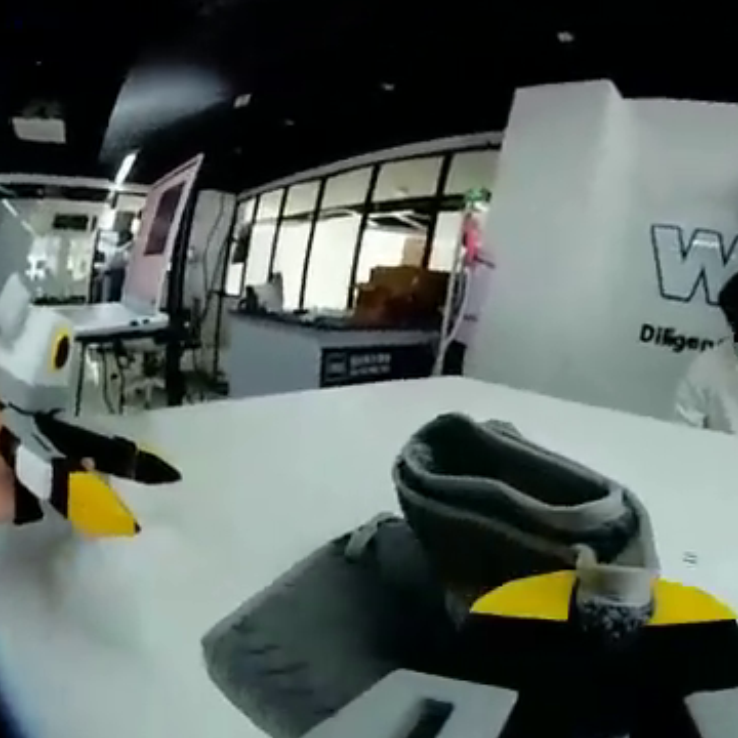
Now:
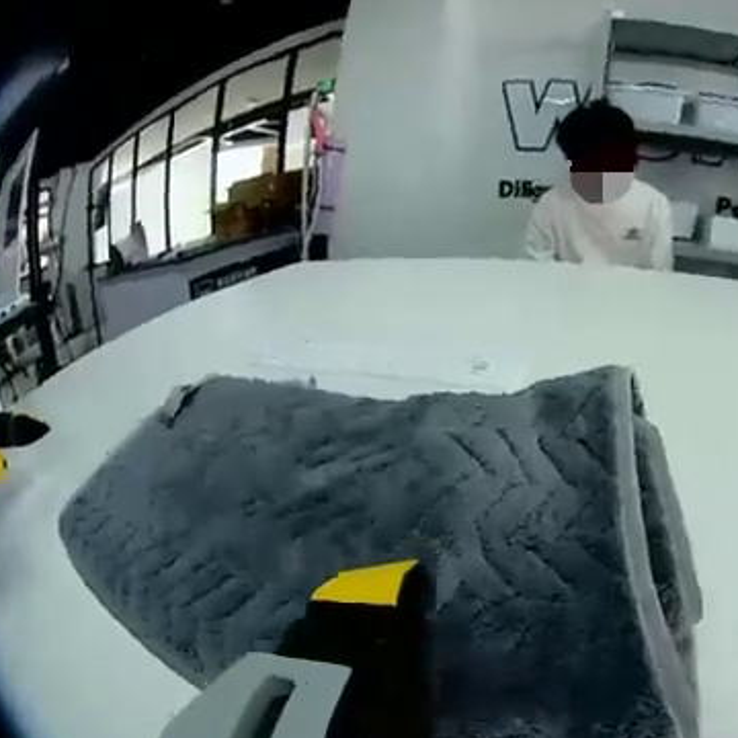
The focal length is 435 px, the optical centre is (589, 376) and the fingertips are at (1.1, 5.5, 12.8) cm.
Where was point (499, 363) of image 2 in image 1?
[704, 557]
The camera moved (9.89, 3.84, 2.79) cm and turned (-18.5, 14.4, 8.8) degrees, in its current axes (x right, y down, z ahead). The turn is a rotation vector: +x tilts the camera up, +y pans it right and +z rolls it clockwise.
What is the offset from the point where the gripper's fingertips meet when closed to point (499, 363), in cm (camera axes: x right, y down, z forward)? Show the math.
Match in image 1: (704, 557)
Lens distortion: too large to triangulate
Estimated depth ≈ 37.3 cm
Right of the camera ≈ -7.9 cm
Down from the camera ≈ -1.1 cm
Offset = (right, down, depth) − fingertips = (-7.9, -1.1, 37.3) − (1.1, 5.5, 12.8) = (-9.0, -6.6, 24.5) cm
Between the fingers? no
